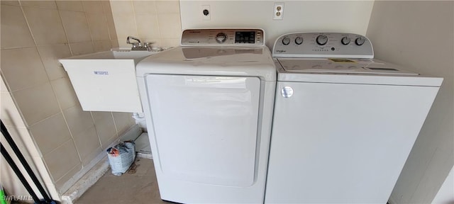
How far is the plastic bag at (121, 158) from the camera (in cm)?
152.4
